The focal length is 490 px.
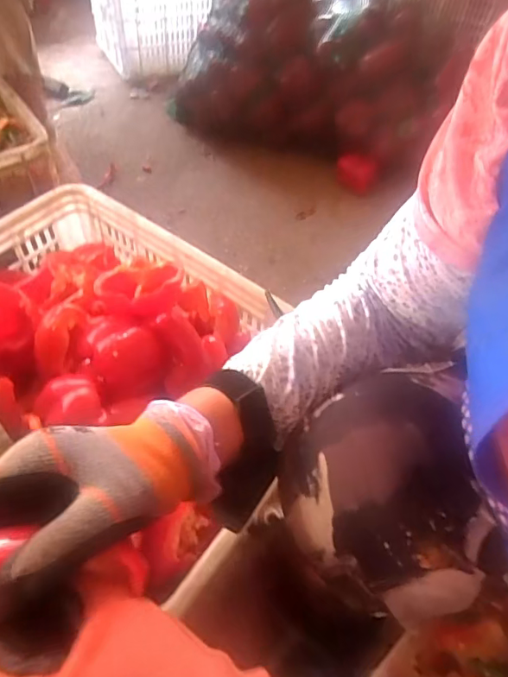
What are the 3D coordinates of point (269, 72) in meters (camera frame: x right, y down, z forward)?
(0.038, -0.626, 1.096)

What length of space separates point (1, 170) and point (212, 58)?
60.8 cm

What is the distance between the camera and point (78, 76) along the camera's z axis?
4.497 feet

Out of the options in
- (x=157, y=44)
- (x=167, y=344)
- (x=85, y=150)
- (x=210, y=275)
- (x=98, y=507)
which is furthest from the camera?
(x=157, y=44)

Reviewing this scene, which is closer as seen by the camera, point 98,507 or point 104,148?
point 98,507

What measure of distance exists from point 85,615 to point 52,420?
28.0 centimetres

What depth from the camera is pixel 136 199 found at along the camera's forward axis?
1.12 m

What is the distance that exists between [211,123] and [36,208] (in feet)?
2.08

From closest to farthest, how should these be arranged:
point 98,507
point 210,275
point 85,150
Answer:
point 98,507 < point 210,275 < point 85,150

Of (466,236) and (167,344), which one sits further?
(167,344)

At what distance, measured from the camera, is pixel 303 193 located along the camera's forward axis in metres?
1.14

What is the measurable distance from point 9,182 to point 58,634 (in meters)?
0.77

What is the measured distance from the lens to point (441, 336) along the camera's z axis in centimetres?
37.5

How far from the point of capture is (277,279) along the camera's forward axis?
100.2 centimetres

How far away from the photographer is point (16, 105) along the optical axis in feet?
2.77

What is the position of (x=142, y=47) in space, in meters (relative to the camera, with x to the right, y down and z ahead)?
(-0.325, -0.844, 1.348)

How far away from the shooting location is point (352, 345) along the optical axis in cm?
36.0

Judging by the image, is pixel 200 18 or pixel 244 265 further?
pixel 200 18

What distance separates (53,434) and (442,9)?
2164 millimetres

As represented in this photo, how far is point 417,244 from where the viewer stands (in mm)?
316

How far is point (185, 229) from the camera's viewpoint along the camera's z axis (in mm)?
1104

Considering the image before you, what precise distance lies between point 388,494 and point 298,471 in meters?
0.06

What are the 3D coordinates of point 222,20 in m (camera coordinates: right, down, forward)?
(-0.077, -0.782, 1.132)
